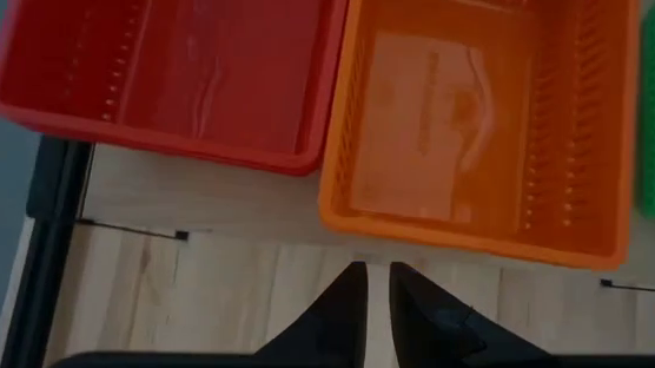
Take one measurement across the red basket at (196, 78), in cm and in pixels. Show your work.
Real size ≈ 11.3 cm
Opposite edges: (1, 35), (332, 89)
Size in the image = √((332 − 1)² + (89 − 35)²) = 335 px
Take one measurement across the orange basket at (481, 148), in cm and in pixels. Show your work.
Real size ≈ 12.0 cm
Opposite edges: (332, 117), (634, 135)
Size in the image = √((634 − 332)² + (135 − 117)²) = 303 px
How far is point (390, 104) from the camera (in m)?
0.20
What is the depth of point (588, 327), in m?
0.36
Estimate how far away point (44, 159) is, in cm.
16.8
